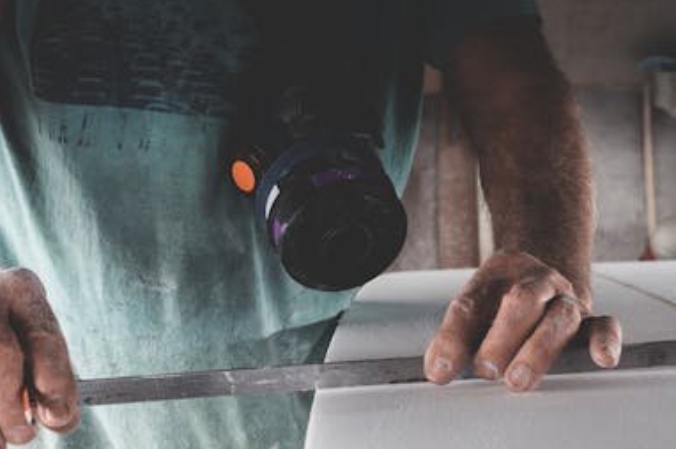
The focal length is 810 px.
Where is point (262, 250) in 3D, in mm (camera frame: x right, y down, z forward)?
(-98, 33, 1049)

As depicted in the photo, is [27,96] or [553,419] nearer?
[553,419]

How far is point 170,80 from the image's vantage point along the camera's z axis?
1.00 metres

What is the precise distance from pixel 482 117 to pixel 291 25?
0.33 metres

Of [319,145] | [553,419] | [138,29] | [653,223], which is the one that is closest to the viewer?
[553,419]

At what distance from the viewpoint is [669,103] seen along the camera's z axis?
317cm

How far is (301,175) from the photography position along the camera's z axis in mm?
716

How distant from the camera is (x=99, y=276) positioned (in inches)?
39.5

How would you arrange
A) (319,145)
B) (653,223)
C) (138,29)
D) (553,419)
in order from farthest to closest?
(653,223), (138,29), (319,145), (553,419)

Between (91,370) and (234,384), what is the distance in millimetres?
427

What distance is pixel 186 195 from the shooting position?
3.30 feet

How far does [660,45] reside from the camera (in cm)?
348

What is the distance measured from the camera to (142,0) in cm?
100

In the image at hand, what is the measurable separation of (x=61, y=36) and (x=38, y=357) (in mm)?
485

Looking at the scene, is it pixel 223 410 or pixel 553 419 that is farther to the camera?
pixel 223 410

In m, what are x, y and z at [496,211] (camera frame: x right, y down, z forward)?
(0.21, -0.02, 1.11)

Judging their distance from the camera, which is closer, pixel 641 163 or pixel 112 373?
pixel 112 373

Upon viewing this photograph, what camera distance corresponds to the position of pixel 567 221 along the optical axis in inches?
40.4

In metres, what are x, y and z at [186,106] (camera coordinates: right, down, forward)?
(-0.19, -0.15, 1.01)

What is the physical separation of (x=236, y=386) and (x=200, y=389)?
0.10 feet

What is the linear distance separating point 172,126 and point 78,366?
34cm

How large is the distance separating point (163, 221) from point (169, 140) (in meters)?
0.10

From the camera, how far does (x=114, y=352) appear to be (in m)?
1.03
